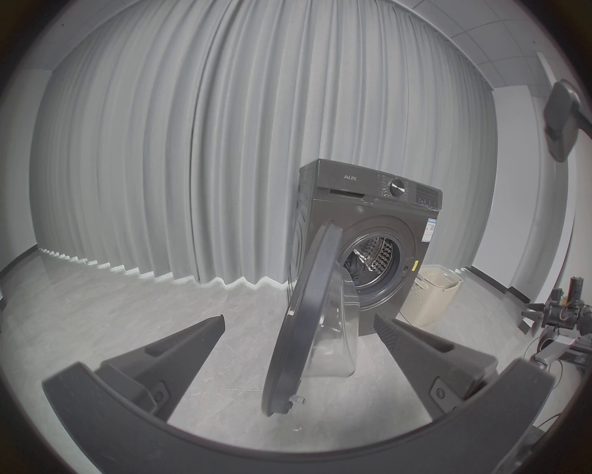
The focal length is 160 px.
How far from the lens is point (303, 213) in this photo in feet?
2.069

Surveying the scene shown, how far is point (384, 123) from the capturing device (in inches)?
34.06

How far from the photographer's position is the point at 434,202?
0.537 m

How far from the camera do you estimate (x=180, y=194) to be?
2.877 feet

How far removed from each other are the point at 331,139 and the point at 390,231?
0.691m

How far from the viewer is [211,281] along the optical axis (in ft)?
3.697

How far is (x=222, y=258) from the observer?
1063 millimetres

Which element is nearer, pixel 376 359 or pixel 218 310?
pixel 376 359

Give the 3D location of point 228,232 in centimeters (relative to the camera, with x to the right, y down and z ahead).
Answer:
(-44.5, -2.9, 102.6)

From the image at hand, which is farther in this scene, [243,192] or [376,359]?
[243,192]

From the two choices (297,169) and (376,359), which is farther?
(297,169)

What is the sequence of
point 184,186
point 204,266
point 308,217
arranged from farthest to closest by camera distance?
1. point 204,266
2. point 184,186
3. point 308,217

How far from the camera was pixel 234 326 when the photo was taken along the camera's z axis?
793mm

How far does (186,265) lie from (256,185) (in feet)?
2.593

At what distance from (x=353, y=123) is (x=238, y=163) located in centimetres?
77.8

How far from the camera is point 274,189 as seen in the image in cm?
97.2

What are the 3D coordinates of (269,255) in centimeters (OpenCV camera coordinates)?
(-18.1, 13.3, 113.6)

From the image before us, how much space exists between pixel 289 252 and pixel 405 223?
742mm

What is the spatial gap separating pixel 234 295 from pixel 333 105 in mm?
1417

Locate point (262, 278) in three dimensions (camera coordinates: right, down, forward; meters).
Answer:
(-0.255, 0.331, 1.227)

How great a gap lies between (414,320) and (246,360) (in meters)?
1.043

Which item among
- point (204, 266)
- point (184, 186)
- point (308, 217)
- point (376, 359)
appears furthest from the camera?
point (204, 266)

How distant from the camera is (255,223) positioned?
3.335 feet
